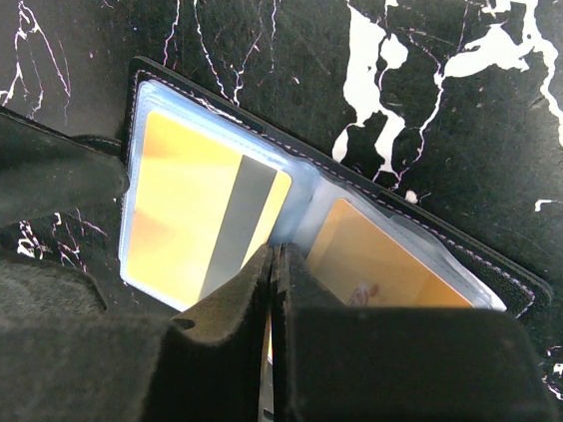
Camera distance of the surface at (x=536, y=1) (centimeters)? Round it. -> about 9 centimeters
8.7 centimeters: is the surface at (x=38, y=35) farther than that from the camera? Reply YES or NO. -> YES
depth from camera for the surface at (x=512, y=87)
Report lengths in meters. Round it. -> about 0.10 meters
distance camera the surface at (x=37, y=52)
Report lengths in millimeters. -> about 173 millimeters
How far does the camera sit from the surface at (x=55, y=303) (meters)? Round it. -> about 0.08 meters
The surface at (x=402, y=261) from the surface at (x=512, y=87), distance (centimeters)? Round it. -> about 6 centimeters
